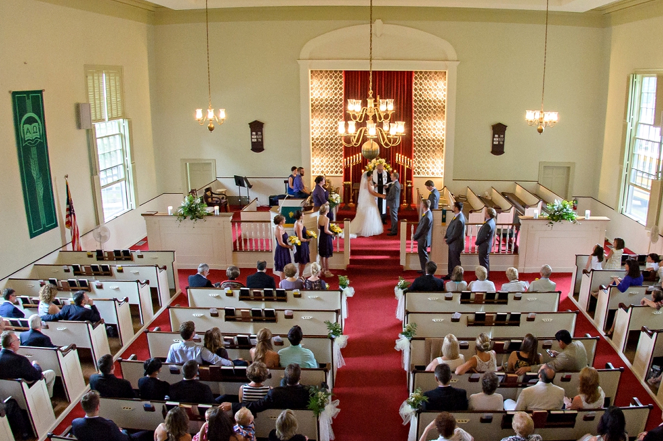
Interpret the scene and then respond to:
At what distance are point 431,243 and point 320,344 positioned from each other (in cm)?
428

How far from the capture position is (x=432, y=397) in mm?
5572

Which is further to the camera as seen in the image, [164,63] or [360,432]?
[164,63]

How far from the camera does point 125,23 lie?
13254mm

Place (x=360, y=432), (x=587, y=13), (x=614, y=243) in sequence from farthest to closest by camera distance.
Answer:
(x=587, y=13) > (x=614, y=243) > (x=360, y=432)

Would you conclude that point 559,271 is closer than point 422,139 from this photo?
Yes

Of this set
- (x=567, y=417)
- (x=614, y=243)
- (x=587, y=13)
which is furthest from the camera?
(x=587, y=13)

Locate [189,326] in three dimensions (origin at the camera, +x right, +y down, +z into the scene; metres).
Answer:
(-1.42, 1.07, 6.32)

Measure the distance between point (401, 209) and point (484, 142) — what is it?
269 centimetres

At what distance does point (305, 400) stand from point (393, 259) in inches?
228

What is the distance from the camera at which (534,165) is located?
14.4 m

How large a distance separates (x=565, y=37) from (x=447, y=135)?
11.4 ft

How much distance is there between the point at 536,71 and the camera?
13854 millimetres

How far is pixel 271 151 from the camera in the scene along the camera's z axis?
14799mm

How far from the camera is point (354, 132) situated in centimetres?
934

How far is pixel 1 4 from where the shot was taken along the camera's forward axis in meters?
9.46

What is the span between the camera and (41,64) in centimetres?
1047

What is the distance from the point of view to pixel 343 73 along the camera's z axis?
1450cm

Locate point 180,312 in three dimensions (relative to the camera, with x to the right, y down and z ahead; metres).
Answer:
(-1.87, 1.15, 7.84)

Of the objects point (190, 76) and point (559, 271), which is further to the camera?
point (190, 76)

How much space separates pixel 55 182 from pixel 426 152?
8.04 m

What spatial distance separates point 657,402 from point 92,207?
10.0m

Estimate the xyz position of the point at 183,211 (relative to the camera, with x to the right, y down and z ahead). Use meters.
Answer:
(-2.59, -0.16, 11.02)
